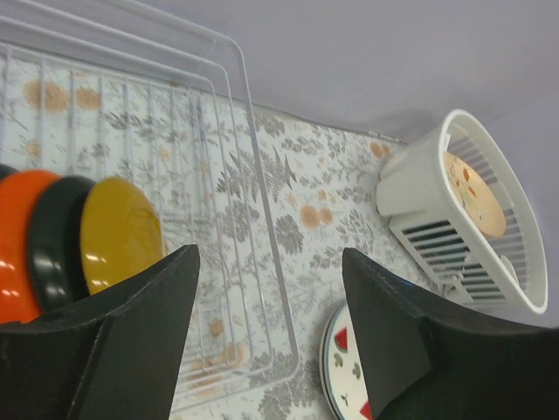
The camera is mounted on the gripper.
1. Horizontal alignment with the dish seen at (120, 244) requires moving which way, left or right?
Confirmed: left.
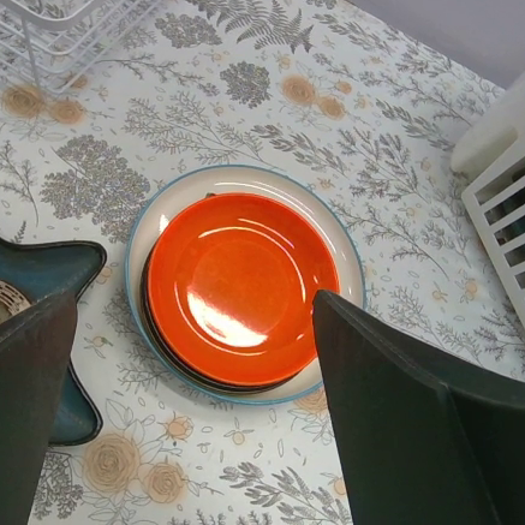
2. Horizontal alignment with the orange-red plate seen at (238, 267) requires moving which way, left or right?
Confirmed: right.
